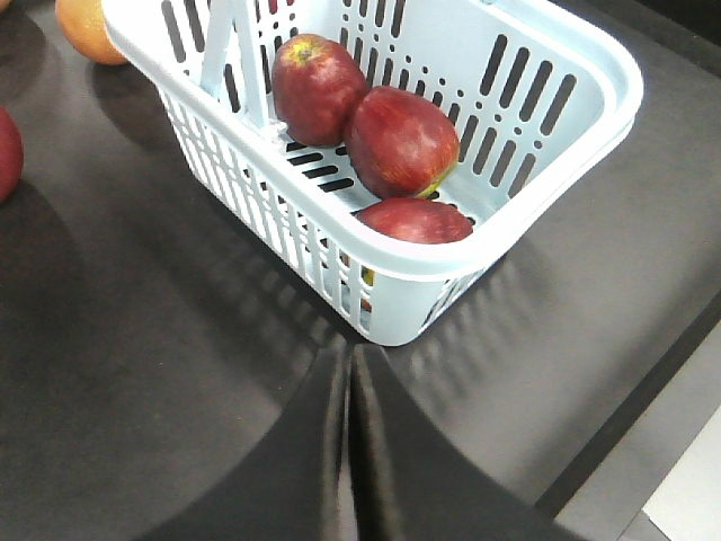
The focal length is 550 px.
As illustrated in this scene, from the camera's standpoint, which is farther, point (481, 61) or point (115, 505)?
point (481, 61)

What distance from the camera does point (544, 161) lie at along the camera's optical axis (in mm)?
358

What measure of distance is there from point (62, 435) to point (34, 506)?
3.8 centimetres

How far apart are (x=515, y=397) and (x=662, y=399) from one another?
3.13 inches

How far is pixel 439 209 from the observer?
0.322m

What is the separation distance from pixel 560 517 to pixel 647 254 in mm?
218

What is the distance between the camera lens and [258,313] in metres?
0.373

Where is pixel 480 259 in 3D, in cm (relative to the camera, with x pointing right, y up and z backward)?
(5.8, -0.5, -23.5)

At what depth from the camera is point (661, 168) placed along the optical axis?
1.485 feet

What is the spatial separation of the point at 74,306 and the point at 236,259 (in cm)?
10.8

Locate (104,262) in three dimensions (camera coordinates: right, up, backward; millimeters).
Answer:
(-166, -9, -393)

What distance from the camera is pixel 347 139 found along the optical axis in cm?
40.6

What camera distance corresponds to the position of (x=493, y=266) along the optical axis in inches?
15.60

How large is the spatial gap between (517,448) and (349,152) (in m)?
0.224

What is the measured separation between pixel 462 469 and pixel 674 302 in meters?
0.374

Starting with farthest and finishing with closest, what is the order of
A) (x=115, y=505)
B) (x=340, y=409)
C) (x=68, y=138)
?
(x=68, y=138), (x=115, y=505), (x=340, y=409)

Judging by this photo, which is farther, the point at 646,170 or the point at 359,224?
the point at 646,170

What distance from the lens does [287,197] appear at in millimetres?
256

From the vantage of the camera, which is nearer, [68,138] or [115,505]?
[115,505]

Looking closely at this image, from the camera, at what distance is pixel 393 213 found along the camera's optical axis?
31.9cm

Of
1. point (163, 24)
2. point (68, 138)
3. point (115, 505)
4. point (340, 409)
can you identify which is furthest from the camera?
point (68, 138)

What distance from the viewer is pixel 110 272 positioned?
38.9 centimetres

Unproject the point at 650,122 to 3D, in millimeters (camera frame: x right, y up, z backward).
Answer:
(264, 108, -482)
